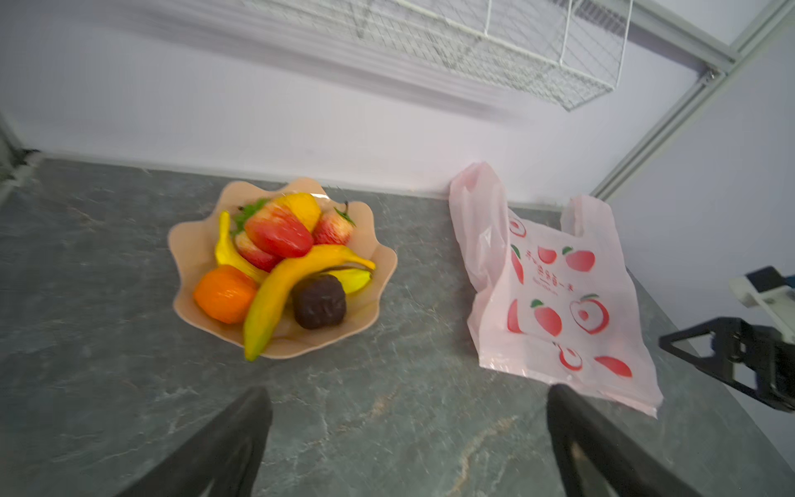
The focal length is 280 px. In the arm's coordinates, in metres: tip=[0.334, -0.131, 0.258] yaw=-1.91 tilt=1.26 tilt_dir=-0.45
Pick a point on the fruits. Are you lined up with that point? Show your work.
Fruits: at (280, 284)
Going straight down, the gripper lands at: (315, 493)
Error right in the picture ≈ -0.076 m
Error up in the picture ≈ 0.156 m
Picture right, in the arm's axes = (cos(yaw), sin(yaw)) = (cos(-1.91), sin(-1.91)) = (-0.333, -0.943)
Picture up, in the arm's axes = (-sin(yaw), cos(yaw)) = (0.943, -0.333)
Move = error right × picture right + error up × picture up = -0.076 × (-0.333, -0.943) + 0.156 × (0.943, -0.333) = (0.172, 0.020) m
Target = tip + move = (0.334, -0.131) + (0.172, 0.020) = (0.506, -0.111) m
Length of the move = √(0.172² + 0.020²) = 0.173 m
Lined up (within 0.02 m)? 0.173 ≥ 0.02, so no
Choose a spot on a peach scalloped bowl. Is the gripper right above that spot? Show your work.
Peach scalloped bowl: at (182, 258)
Going straight down, the gripper lands at: (315, 493)
Error right in the picture ≈ -0.182 m
Error up in the picture ≈ 0.176 m
Picture right, in the arm's axes = (cos(yaw), sin(yaw)) = (cos(-1.91), sin(-1.91)) = (-0.333, -0.943)
Picture up, in the arm's axes = (-sin(yaw), cos(yaw)) = (0.943, -0.333)
Move = error right × picture right + error up × picture up = -0.182 × (-0.333, -0.943) + 0.176 × (0.943, -0.333) = (0.227, 0.113) m
Target = tip + move = (0.334, -0.131) + (0.227, 0.113) = (0.561, -0.018) m
Length of the move = √(0.227² + 0.113²) = 0.254 m
Lined up (within 0.02 m)? 0.254 ≥ 0.02, so no
